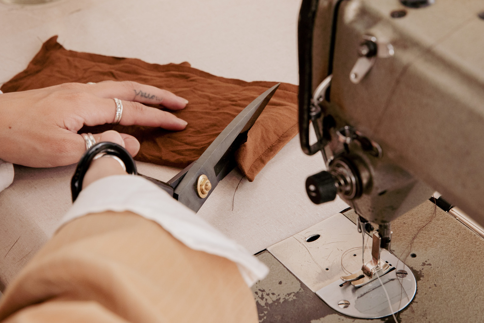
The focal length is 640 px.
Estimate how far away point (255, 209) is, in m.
0.617
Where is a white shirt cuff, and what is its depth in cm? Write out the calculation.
Pixel: (165, 217)
Edge pixels: (90, 185), (267, 268)
Size in pixels = sqrt((267 - 90)**2 + (268 - 185)**2) = 195 px
Physical size ~ 12.1 cm
Depth = focal length * physical size / size in pixels = 640 * 12.1 / 195 = 39.7 cm
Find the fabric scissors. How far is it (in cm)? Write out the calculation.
Pixel: (195, 172)
Edge pixels: (72, 193), (278, 86)
Size in pixels = sqrt((278 - 72)**2 + (193 - 86)**2) = 232 px
Physical size ~ 20.4 cm
Depth = focal length * physical size / size in pixels = 640 * 20.4 / 232 = 56.3 cm
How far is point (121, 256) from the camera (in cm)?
37.0
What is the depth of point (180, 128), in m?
0.718
